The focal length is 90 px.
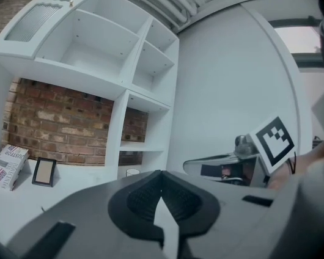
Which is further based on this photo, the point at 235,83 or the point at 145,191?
the point at 235,83

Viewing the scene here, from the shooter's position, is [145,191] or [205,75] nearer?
[145,191]

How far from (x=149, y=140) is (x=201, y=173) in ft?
1.781

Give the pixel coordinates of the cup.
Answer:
(131, 172)

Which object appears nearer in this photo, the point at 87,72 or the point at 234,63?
the point at 87,72

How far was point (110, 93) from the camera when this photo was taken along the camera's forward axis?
1.371 feet

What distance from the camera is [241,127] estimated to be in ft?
1.772

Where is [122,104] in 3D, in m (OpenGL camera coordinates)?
(-0.168, 0.108, -0.366)

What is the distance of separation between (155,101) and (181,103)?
54.1cm

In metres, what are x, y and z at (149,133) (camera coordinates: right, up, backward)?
(-0.091, -0.029, -0.663)

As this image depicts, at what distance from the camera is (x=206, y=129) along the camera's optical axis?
727 millimetres

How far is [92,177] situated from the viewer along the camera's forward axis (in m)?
0.441

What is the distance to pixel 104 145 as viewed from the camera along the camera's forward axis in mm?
576

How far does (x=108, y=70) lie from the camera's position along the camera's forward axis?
49.2cm

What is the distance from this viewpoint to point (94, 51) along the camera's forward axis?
402mm

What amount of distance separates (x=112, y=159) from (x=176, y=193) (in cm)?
38.0

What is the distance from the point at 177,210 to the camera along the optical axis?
0.238ft

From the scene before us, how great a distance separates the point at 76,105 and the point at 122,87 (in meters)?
0.377
